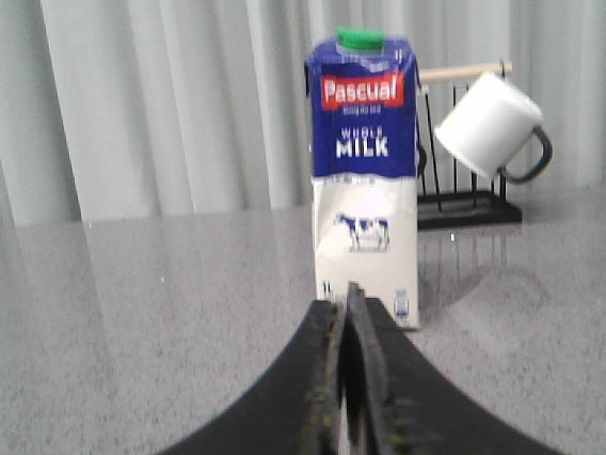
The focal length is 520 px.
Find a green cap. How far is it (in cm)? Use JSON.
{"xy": [359, 38], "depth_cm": 34.1}
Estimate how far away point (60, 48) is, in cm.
73.3
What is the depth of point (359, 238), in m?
0.360
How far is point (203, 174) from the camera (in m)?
0.781
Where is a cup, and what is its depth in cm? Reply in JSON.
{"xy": [494, 119], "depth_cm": 55.5}
